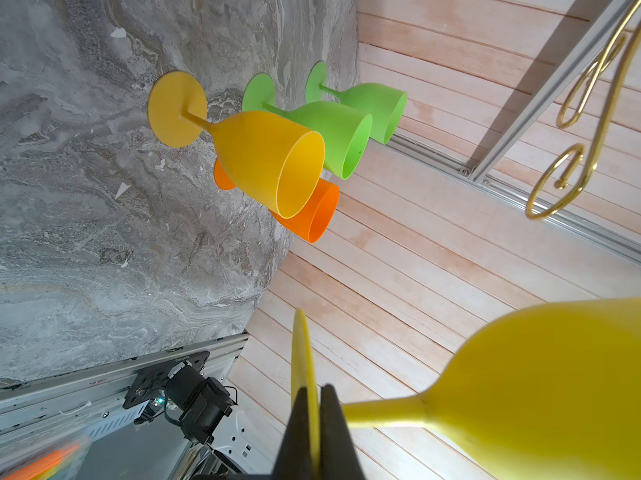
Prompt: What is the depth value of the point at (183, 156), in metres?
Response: I'd say 0.324 m.

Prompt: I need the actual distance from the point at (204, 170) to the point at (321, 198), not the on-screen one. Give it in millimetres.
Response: Looks like 167 mm.

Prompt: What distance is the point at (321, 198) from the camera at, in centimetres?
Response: Its depth is about 32.9 cm.

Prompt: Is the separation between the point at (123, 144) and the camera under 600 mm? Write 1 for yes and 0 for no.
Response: 1

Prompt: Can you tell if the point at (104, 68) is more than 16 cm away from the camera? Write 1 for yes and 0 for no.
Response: 1

